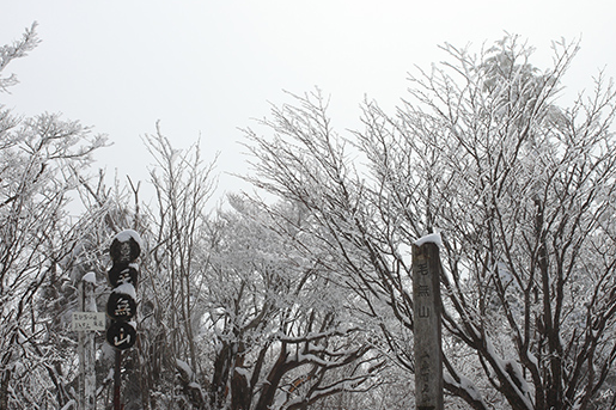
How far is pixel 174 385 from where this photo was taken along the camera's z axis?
10093 mm

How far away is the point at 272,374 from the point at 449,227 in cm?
573

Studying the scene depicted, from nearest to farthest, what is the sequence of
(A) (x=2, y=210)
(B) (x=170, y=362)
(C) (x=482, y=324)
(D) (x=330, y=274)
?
(C) (x=482, y=324) → (A) (x=2, y=210) → (D) (x=330, y=274) → (B) (x=170, y=362)

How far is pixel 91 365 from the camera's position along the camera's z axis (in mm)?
5981

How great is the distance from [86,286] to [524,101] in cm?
488

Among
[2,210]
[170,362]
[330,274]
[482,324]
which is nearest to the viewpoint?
[482,324]

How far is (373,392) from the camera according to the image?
16.3 m

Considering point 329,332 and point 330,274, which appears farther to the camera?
point 329,332

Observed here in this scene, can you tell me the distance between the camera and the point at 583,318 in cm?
570

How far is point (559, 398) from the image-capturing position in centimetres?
512

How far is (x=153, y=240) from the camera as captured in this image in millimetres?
11090

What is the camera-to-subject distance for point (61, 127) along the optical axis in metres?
7.34

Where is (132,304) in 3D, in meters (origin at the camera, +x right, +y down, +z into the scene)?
(-1.94, 1.10, 6.37)

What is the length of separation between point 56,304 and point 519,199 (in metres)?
9.88

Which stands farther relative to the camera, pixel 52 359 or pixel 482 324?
pixel 52 359

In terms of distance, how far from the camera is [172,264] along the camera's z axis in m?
9.73

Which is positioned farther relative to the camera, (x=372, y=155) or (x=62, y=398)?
(x=62, y=398)

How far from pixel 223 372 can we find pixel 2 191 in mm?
4764

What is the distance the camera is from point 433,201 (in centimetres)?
571

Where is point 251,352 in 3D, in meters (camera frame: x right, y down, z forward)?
(-1.08, 2.81, 11.12)

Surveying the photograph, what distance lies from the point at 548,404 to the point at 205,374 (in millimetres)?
7571

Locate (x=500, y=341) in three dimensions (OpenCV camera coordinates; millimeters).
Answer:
(1963, 1398, 6100)

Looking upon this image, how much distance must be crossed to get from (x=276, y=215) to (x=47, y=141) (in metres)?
3.13
